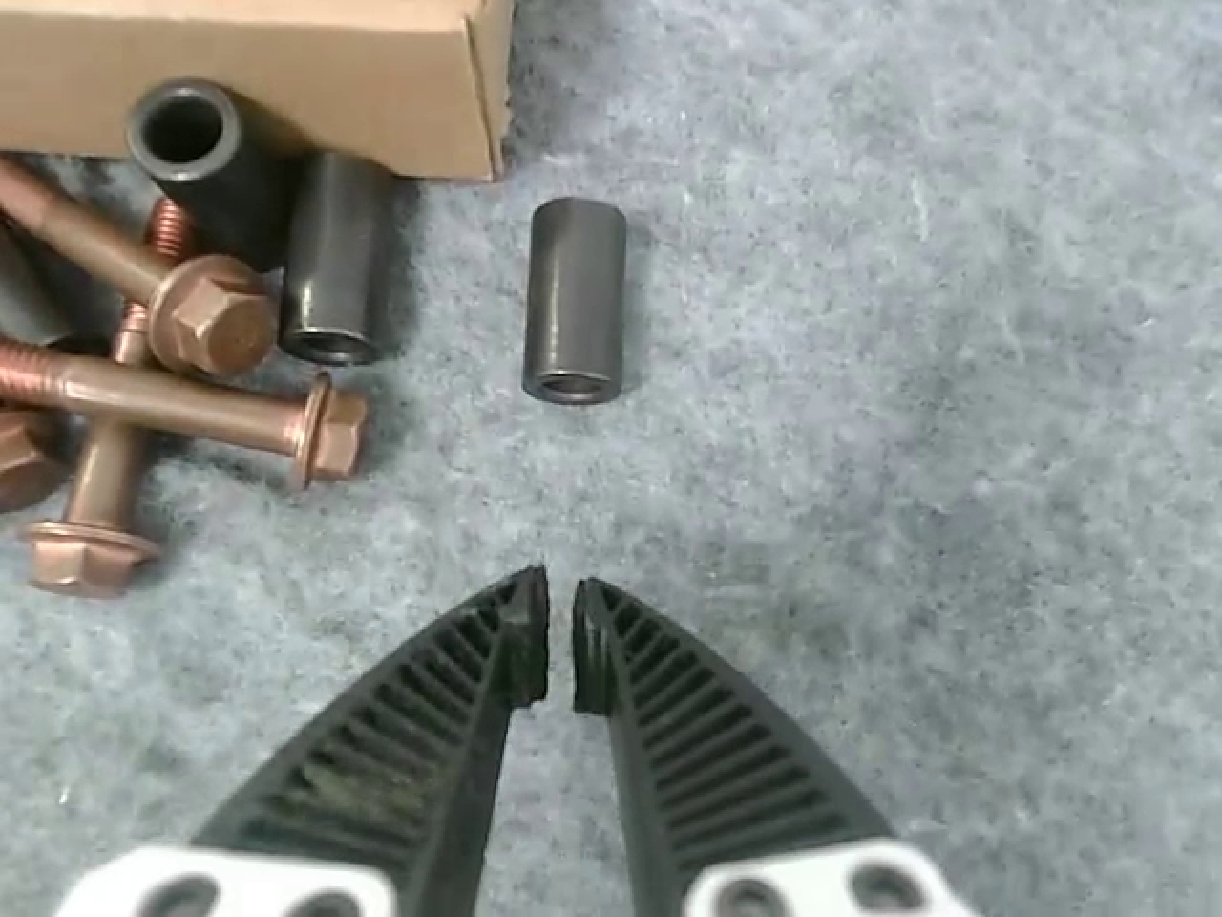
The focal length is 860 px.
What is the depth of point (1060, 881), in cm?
14.8
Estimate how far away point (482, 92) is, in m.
0.15
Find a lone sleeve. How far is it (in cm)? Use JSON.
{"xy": [575, 298], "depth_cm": 15.6}
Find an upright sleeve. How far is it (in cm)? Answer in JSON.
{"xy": [184, 130], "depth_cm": 14.5}
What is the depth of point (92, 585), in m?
0.14
